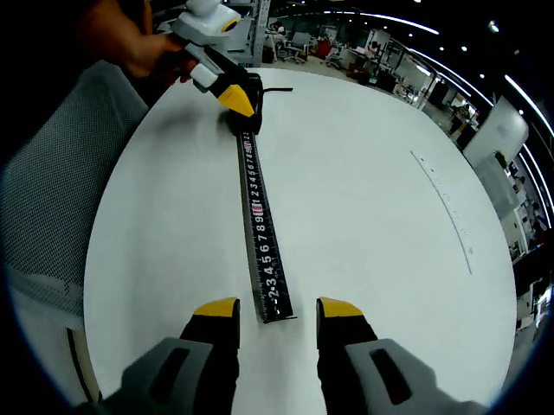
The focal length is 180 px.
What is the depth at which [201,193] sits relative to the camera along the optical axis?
0.186m

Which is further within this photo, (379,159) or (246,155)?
(379,159)

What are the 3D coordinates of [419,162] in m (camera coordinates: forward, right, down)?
(0.310, 0.311, -0.114)

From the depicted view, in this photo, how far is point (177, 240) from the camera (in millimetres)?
155

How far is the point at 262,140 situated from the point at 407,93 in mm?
5726

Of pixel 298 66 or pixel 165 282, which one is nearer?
pixel 165 282

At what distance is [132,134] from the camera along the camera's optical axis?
0.824 ft

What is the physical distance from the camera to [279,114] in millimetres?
293

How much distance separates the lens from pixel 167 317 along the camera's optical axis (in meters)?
0.117

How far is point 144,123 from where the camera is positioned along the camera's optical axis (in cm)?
24.8

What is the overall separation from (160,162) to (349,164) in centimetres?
26.6

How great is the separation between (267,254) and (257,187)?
0.074 m

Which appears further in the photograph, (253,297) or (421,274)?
(421,274)

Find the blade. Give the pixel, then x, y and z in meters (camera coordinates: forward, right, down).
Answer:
(258, 216), at (0.168, -0.020, 0.002)

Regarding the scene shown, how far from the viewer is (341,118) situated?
12.89 inches

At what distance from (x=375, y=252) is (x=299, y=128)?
22.1 cm

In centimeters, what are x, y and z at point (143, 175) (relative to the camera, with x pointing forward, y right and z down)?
(18.7, -17.9, -5.1)

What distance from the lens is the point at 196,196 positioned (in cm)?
18.3
